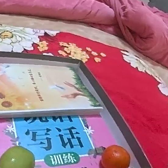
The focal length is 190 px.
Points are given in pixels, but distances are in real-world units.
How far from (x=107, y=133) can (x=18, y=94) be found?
163 millimetres

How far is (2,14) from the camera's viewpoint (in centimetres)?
62.5

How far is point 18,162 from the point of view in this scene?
6.66 inches

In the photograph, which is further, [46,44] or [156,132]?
[46,44]

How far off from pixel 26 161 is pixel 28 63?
0.791ft

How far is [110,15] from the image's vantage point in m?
0.84

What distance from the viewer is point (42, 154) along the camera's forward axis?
22.9cm

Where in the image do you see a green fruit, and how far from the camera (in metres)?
(16, 166), 0.165 metres

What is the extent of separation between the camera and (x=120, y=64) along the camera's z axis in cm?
53.6

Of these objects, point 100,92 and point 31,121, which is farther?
point 100,92

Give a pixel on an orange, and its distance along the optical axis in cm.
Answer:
(115,159), 23.2 cm

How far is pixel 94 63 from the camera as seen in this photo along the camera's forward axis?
491 mm

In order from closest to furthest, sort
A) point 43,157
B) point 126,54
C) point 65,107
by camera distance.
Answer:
point 43,157 < point 65,107 < point 126,54

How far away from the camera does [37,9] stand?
67.6 centimetres

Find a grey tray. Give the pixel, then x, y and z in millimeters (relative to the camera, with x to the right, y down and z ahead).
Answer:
[133,139], at (80, 85, 284)

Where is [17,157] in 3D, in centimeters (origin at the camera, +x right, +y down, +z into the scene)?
(-6.8, 7.4, 17.2)

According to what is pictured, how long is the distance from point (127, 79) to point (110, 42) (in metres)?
0.28

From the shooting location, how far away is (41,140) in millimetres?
246

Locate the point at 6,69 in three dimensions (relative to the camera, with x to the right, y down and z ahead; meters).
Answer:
(-0.144, -0.032, 0.337)

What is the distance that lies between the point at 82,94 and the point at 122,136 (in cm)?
10.9
